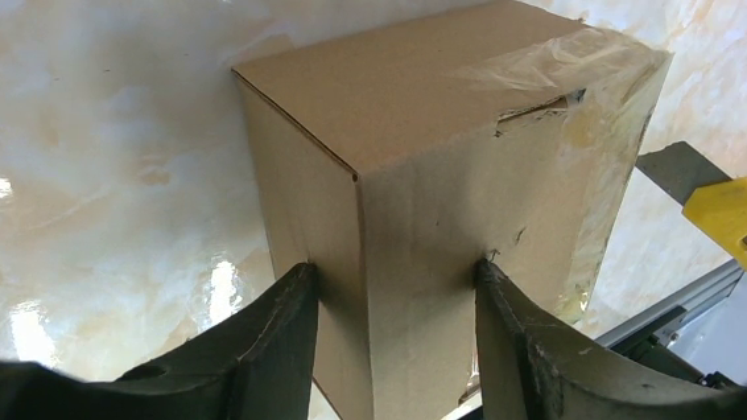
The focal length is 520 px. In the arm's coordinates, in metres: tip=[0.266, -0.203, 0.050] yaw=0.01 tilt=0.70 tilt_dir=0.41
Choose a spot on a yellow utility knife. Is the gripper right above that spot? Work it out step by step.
Yellow utility knife: at (742, 214)
Spot straight below the gripper: (395, 275)
Error right in the picture ≈ 0.082 m
Error up in the picture ≈ 0.016 m
Picture right, in the arm's axes = (cos(yaw), sin(yaw)) = (cos(0.01), sin(0.01)) = (1.000, 0.010)
Picture up, in the arm's axes = (-sin(yaw), cos(yaw)) = (-0.010, 1.000)
Move = error right × picture right + error up × picture up = 0.082 × (1.000, 0.010) + 0.016 × (-0.010, 1.000) = (0.082, 0.017) m
Target = tip + move = (0.266, -0.203) + (0.082, 0.017) = (0.348, -0.186) m
Distance to move = √(0.082² + 0.017²) = 0.084 m
Lined up (within 0.02 m)? 0.084 ≥ 0.02, so no
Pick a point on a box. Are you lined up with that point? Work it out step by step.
Box: at (425, 145)
Spot straight below the gripper: (395, 275)
Error right in the picture ≈ -0.007 m, ignoring height (the point only appears right of the landing spot because of the viewpoint)
Error up in the picture ≈ 0.053 m
Picture right, in the arm's axes = (cos(yaw), sin(yaw)) = (cos(0.01), sin(0.01)) = (1.000, 0.010)
Picture up, in the arm's axes = (-sin(yaw), cos(yaw)) = (-0.010, 1.000)
Move = error right × picture right + error up × picture up = -0.007 × (1.000, 0.010) + 0.053 × (-0.010, 1.000) = (-0.008, 0.053) m
Target = tip + move = (0.266, -0.203) + (-0.008, 0.053) = (0.258, -0.150) m
Distance to move = √((-0.008)² + 0.053²) = 0.054 m
Lined up (within 0.02 m)? 0.054 ≥ 0.02, so no
